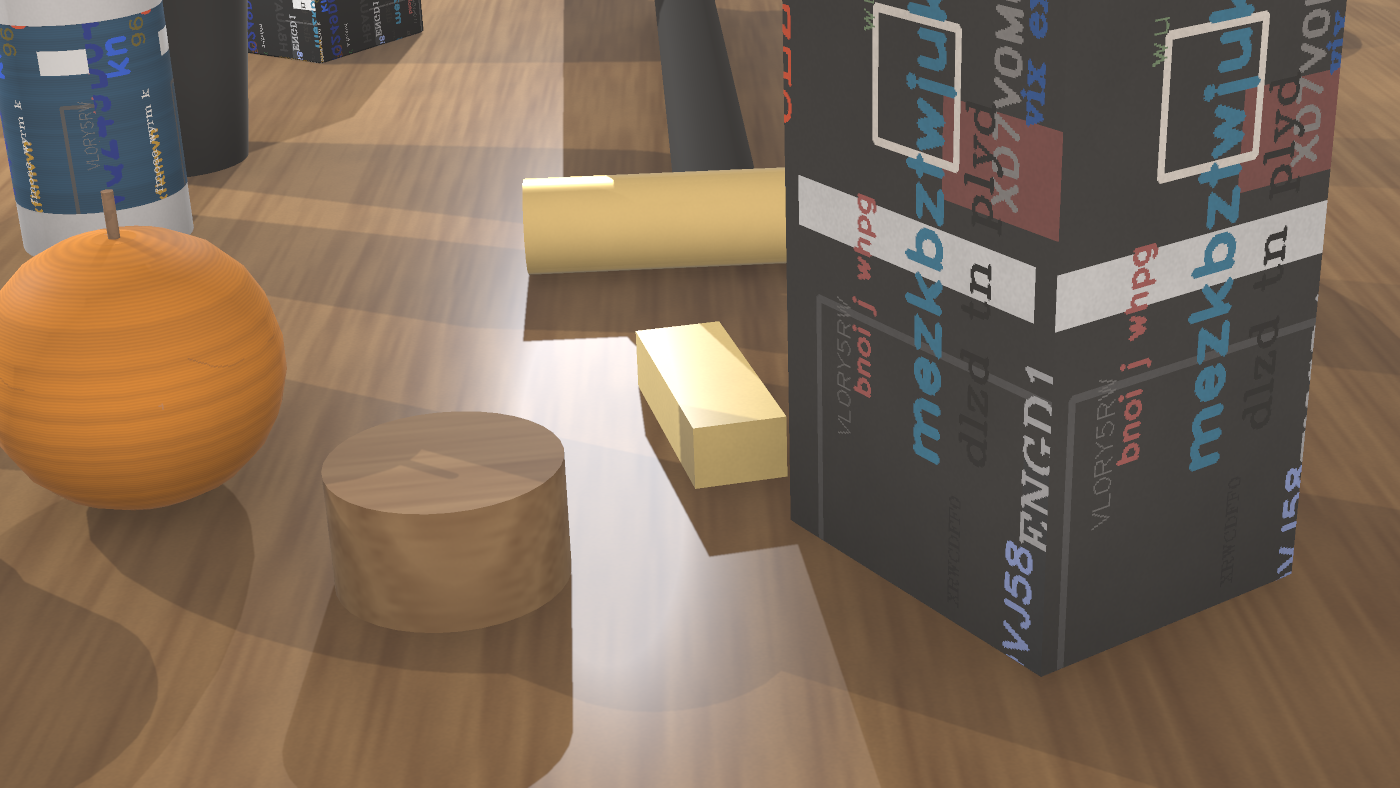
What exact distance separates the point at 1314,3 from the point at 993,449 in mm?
93

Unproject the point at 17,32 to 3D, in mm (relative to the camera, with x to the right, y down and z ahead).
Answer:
(-192, -102, 555)

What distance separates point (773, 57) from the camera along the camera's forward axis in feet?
2.577

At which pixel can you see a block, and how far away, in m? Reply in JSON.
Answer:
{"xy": [711, 405], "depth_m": 0.433}

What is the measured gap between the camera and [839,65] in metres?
0.358

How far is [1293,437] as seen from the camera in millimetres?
370

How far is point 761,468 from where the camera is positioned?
43.0 cm

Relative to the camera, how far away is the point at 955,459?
14.07 inches

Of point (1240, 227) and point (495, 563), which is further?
point (495, 563)

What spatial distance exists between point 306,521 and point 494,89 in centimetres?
36.3

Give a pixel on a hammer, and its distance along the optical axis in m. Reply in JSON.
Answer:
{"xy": [670, 206], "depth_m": 0.544}

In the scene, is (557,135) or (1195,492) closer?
(1195,492)

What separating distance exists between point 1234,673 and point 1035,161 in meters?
0.102

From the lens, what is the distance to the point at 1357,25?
803mm

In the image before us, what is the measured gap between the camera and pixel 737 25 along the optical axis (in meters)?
0.840

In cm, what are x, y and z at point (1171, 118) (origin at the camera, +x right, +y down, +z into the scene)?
(7.7, -4.5, 32.5)

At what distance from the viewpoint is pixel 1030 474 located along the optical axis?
1.116ft

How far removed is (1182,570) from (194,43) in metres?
0.401

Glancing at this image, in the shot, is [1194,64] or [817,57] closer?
[1194,64]
